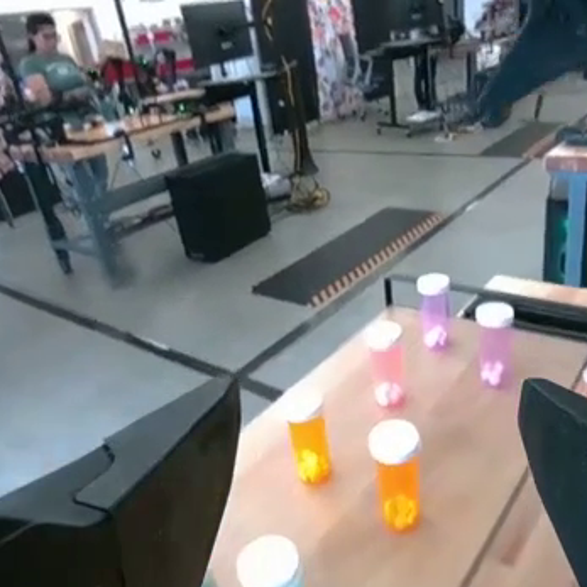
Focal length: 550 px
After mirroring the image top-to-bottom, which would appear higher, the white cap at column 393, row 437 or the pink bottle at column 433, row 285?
the white cap
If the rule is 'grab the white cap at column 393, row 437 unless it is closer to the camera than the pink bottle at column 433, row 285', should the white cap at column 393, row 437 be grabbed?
no
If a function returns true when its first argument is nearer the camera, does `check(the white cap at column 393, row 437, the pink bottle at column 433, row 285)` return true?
yes
